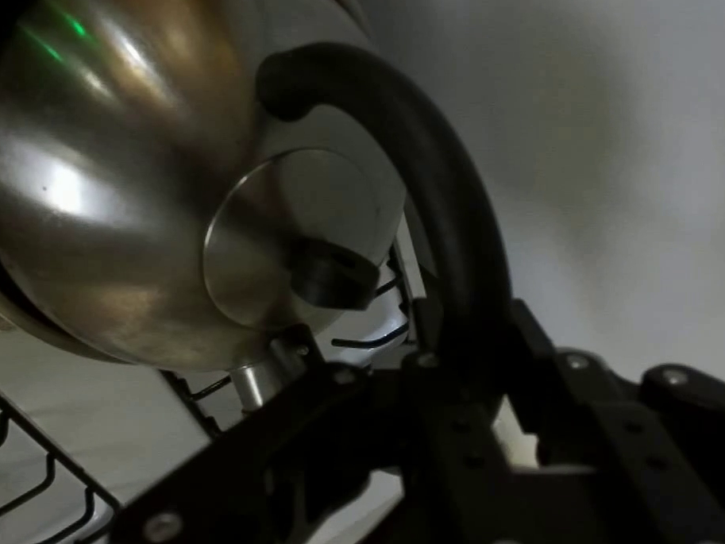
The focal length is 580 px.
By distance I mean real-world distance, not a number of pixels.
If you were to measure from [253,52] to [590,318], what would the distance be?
17.03 inches

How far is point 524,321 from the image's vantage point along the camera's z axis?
0.15 metres

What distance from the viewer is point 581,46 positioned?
40.2 cm

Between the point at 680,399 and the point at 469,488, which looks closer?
the point at 469,488

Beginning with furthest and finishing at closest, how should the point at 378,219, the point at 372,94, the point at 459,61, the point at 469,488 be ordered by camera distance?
the point at 459,61 → the point at 378,219 → the point at 372,94 → the point at 469,488

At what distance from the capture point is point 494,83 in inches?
19.05

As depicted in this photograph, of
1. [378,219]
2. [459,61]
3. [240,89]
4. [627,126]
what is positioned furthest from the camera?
[459,61]

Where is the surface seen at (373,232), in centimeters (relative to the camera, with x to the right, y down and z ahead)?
(0.4, -1.5, 21.7)

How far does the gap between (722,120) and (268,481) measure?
14.07 inches

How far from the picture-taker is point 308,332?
0.704 feet

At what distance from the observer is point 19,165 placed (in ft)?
0.58

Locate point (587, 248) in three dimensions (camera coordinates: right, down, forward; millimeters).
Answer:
(187, -19, 486)

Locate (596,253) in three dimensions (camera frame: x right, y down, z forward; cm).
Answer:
(19.1, -1.5, 47.6)

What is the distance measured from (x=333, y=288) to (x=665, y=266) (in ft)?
1.09

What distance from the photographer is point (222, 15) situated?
172 mm

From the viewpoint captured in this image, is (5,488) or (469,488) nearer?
(469,488)

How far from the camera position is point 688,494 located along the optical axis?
8.1 centimetres

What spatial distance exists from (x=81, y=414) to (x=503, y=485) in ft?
1.53

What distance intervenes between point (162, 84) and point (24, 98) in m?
0.04

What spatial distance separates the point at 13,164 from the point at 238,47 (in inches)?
3.05

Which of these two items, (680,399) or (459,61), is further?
(459,61)

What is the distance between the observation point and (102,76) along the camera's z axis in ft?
0.55

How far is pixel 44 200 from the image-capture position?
178 mm
